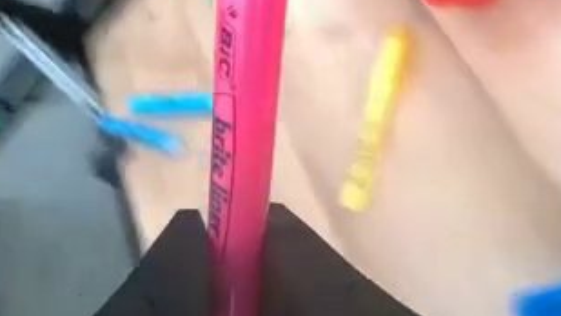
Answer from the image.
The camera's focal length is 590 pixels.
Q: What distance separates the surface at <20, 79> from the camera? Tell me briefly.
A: It's 752 millimeters away.
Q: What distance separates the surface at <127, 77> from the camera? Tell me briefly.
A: It's 631 millimeters away.
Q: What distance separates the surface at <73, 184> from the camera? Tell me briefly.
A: It's 2046 millimeters away.
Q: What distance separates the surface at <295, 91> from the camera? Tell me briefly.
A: It's 493 millimeters away.
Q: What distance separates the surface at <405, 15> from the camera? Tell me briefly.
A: It's 445 millimeters away.
